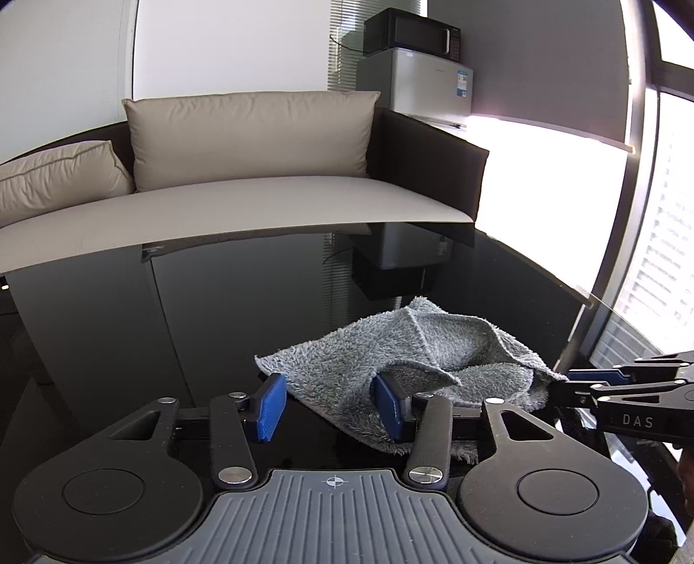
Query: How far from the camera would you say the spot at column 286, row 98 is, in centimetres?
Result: ~102.2 cm.
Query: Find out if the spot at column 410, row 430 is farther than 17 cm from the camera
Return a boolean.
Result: False
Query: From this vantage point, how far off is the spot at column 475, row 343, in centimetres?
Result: ~20.5 cm.
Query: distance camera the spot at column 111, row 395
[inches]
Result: ~7.8 in.
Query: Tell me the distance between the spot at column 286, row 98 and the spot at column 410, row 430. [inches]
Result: ~48.8 in.
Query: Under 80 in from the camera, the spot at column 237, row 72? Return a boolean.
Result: True
